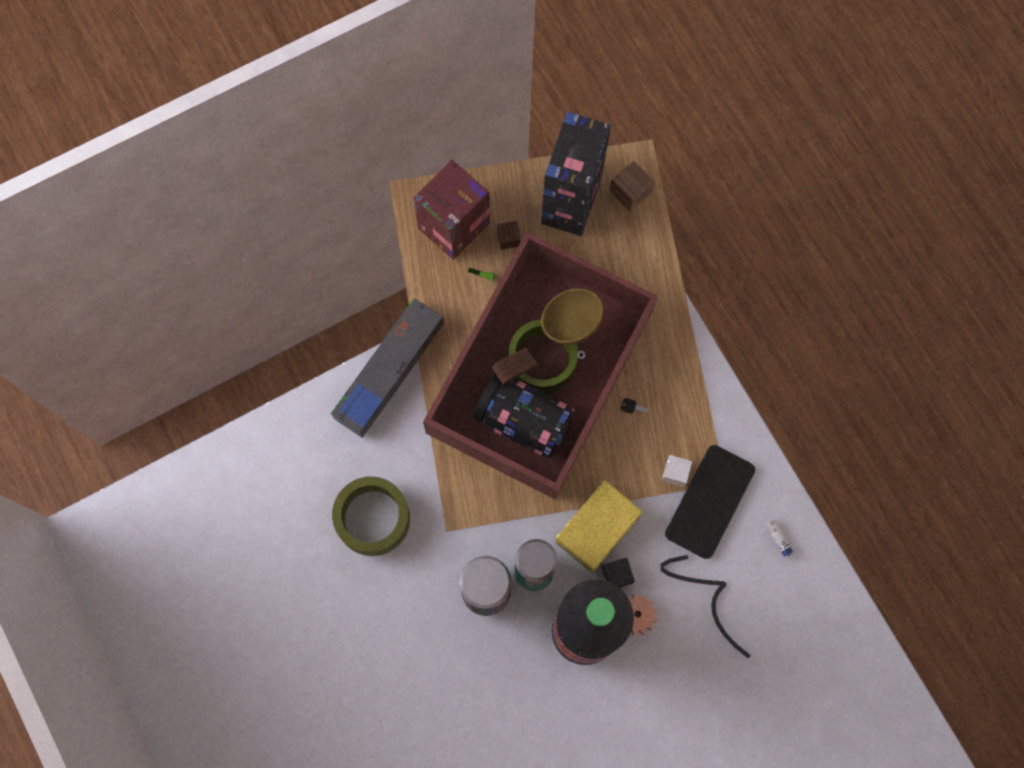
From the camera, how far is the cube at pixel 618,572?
Roughly 1.84m.
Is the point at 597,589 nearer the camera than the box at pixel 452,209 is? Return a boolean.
True
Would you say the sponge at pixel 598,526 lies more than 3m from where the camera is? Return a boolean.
False
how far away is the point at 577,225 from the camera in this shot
Roughly 1.95m.
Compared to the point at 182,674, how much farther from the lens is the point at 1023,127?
Roughly 1.09m.
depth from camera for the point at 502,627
Roughly 1.85m.
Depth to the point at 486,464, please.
Roughly 1.90m.
